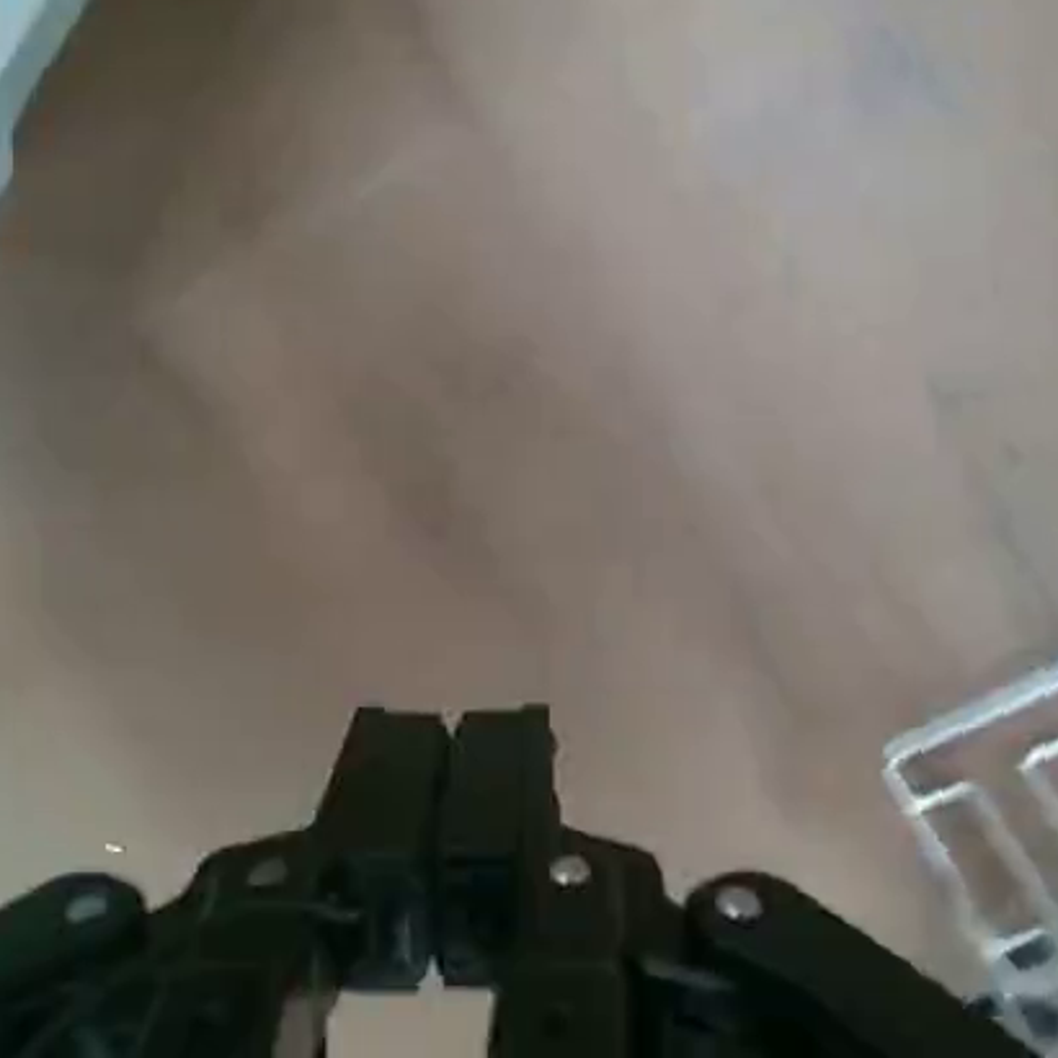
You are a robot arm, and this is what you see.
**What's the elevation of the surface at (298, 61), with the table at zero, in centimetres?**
approx. 0.0 cm

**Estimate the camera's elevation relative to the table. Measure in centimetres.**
approx. 40.0 cm

